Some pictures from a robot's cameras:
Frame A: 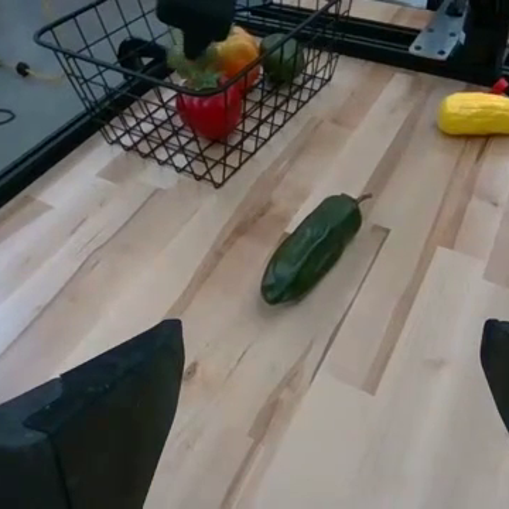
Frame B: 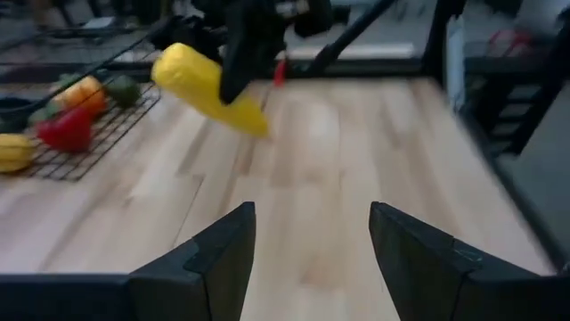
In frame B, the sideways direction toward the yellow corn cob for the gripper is left.
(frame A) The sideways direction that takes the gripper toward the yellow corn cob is right.
